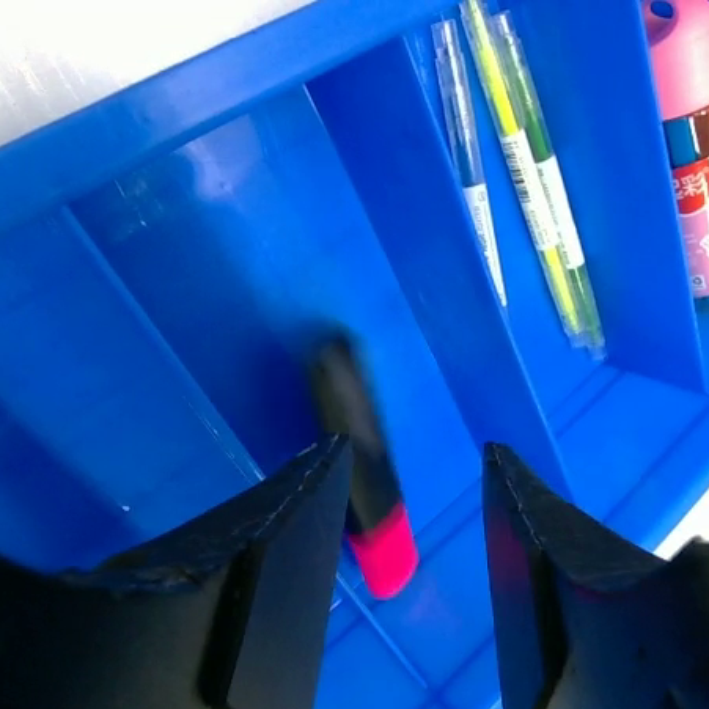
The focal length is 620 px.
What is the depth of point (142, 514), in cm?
19.4
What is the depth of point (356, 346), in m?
0.220
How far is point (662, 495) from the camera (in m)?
0.230
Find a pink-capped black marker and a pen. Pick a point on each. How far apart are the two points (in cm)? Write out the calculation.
Pink-capped black marker: pixel (379, 533), depth ≈ 21.8 cm
Pen: pixel (453, 77), depth ≈ 21.0 cm
Gap across the image ≈ 16.0 cm
Depth gap = 21.8 - 21.0 = 0.8 cm
Total distance = sqrt(gap across the image^2 + depth gap^2) = sqrt(16.0^2 + 0.8^2) = 16.0 cm
